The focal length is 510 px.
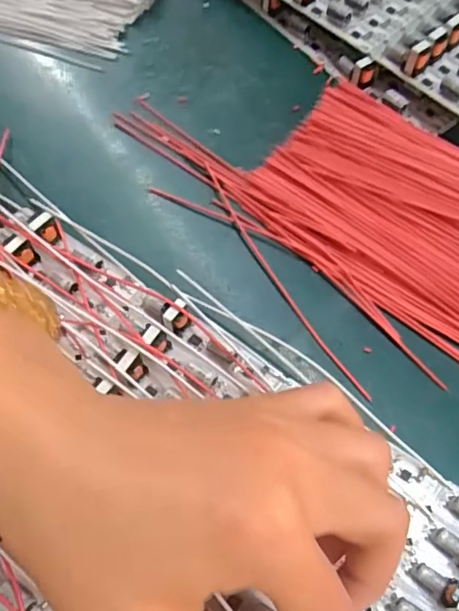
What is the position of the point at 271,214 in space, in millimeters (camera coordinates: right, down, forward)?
(21, -40, 253)

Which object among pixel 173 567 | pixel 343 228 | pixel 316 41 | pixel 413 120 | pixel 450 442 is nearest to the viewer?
pixel 173 567

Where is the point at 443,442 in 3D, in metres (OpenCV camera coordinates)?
(0.088, 0.057, 0.199)

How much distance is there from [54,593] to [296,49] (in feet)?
0.968

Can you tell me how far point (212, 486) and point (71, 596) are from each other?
1.70 inches

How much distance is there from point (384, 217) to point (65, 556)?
0.197 m

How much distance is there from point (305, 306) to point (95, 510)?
5.60 inches

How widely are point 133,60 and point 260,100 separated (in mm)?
74

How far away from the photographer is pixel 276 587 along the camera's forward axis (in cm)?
11.4

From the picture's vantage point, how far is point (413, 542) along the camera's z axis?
0.177 metres

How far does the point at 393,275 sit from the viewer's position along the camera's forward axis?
0.235 meters

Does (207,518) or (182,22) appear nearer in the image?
(207,518)

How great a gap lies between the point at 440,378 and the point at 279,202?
11.1 centimetres

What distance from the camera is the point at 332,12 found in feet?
0.967

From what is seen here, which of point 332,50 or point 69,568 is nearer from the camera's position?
point 69,568

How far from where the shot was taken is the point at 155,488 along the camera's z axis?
0.389ft

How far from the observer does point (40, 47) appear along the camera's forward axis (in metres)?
0.327

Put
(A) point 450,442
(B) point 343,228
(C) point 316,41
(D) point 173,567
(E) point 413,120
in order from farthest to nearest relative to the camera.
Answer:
(C) point 316,41, (E) point 413,120, (B) point 343,228, (A) point 450,442, (D) point 173,567

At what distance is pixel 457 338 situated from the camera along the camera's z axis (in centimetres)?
21.9

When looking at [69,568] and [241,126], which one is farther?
[241,126]

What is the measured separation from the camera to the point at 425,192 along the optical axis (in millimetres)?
248

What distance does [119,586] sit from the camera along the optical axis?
0.110 metres

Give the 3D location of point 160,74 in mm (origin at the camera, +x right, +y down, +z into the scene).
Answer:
(-36, -119, 307)
